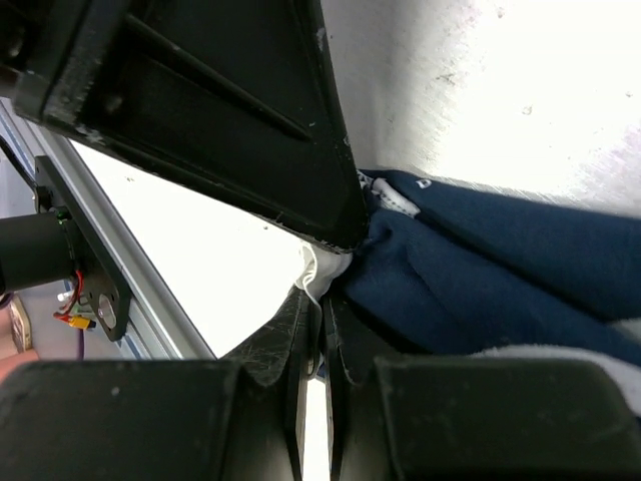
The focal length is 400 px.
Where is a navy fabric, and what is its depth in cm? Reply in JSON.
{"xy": [477, 275], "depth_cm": 11.1}
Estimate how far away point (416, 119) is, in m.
0.118
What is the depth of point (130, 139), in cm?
8.0
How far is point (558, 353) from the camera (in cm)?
10.0
